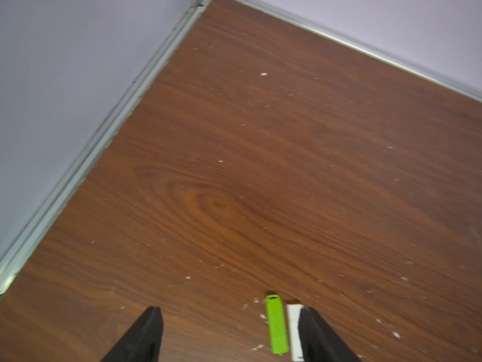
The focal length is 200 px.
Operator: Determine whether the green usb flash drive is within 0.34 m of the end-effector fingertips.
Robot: Yes.
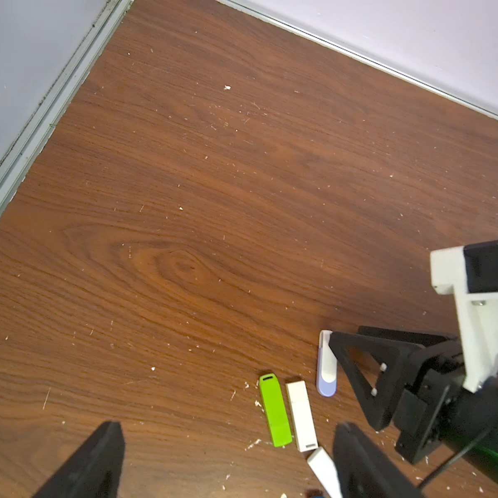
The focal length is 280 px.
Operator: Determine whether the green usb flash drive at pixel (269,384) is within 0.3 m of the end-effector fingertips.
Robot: Yes.
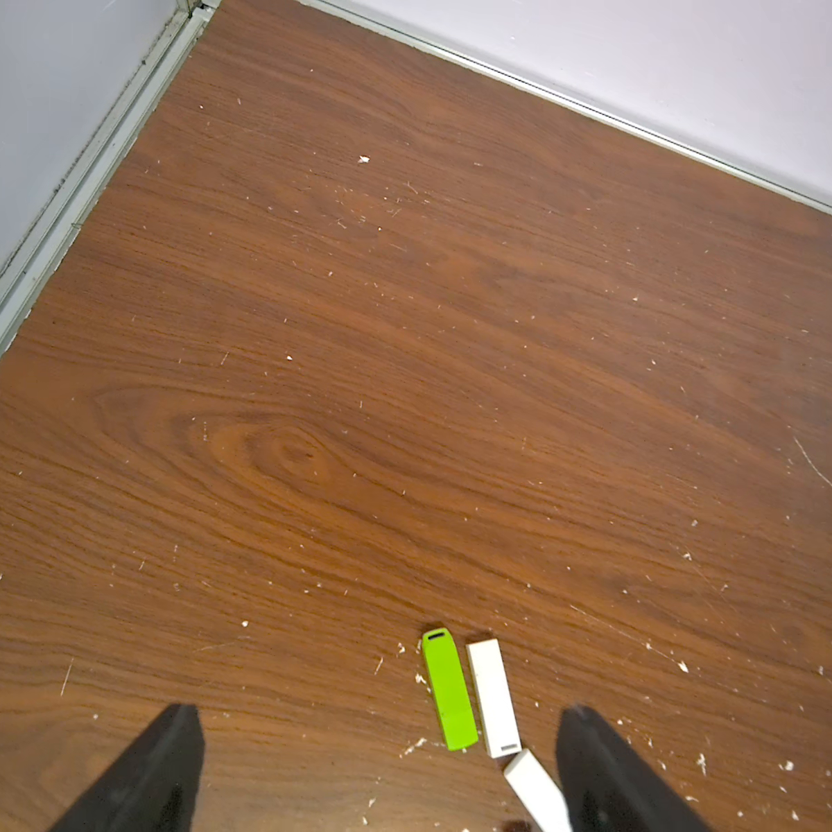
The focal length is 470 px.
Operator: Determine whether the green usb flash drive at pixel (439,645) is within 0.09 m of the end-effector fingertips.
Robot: No.
